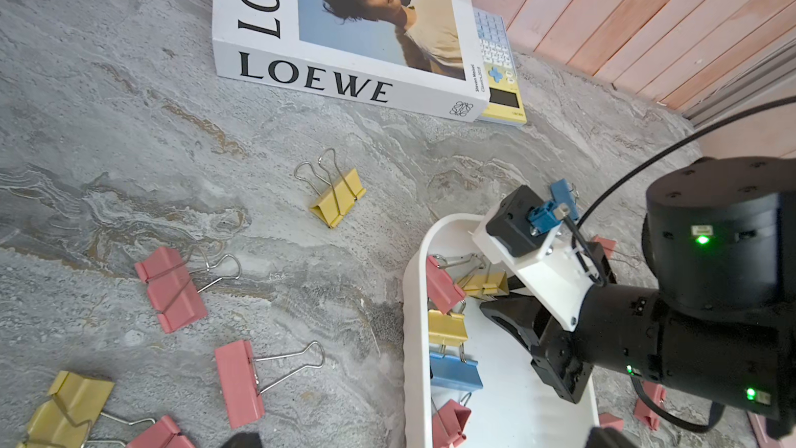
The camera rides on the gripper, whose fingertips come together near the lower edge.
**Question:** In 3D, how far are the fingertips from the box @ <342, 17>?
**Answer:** 0.351 meters

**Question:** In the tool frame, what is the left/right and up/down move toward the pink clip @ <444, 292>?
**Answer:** 0.018 meters to the right / 0.082 meters down

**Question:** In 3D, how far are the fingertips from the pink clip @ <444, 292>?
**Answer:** 0.208 meters

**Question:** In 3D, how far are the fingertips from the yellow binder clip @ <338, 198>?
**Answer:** 0.236 meters

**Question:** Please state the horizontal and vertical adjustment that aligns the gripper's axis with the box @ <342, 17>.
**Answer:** 0.077 meters to the left / 0.123 meters up

